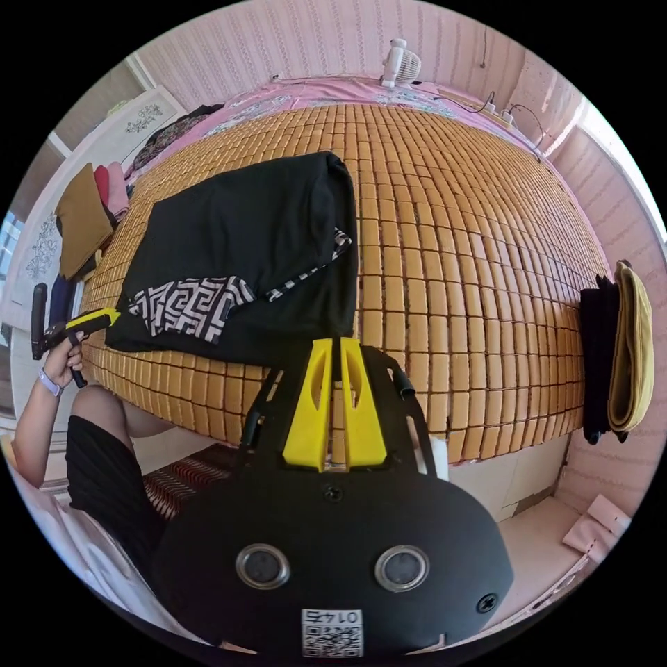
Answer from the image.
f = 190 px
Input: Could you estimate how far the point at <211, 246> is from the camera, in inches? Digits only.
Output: 8.3
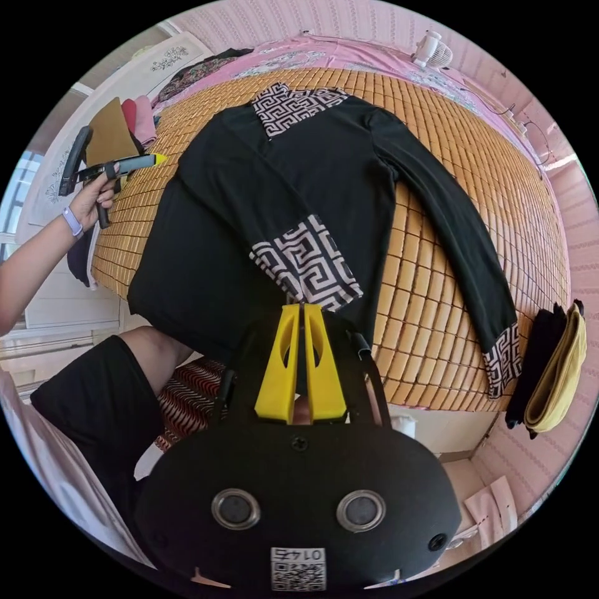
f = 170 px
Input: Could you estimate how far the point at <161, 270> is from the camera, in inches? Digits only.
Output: 10.3
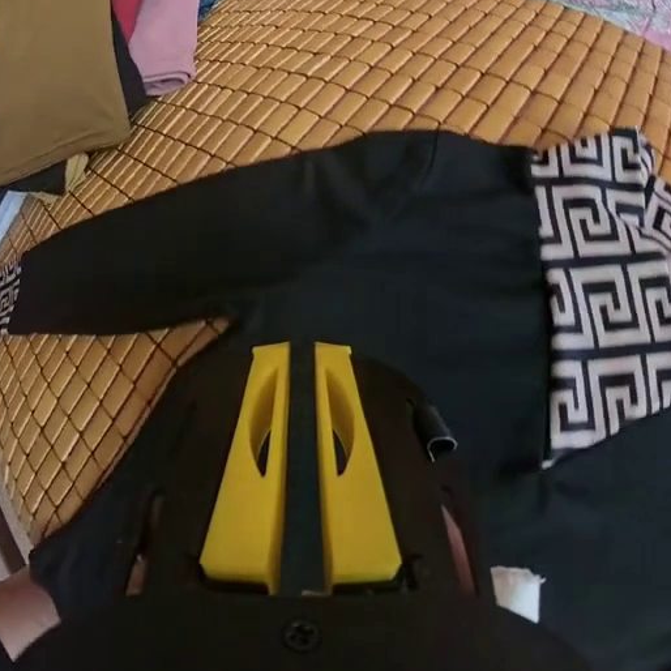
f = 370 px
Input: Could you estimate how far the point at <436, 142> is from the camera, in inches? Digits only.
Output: 9.1
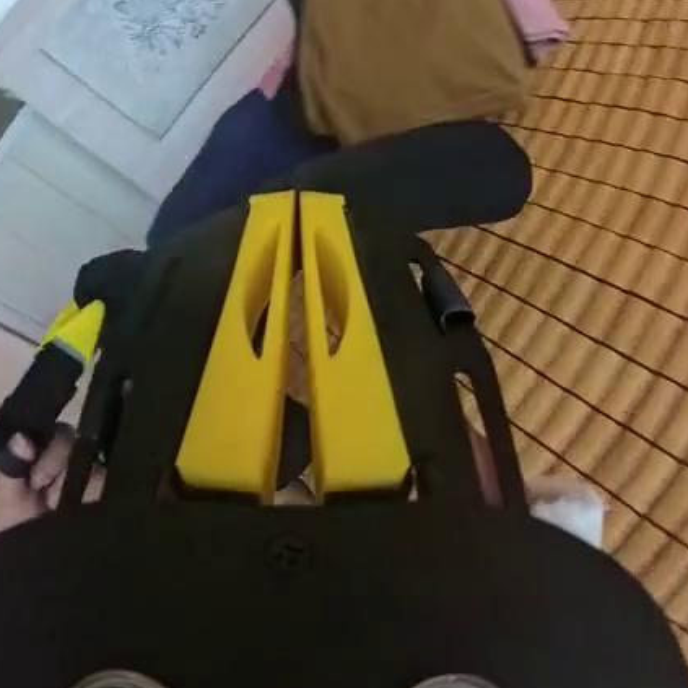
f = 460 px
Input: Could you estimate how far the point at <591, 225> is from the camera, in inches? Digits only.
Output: 12.6
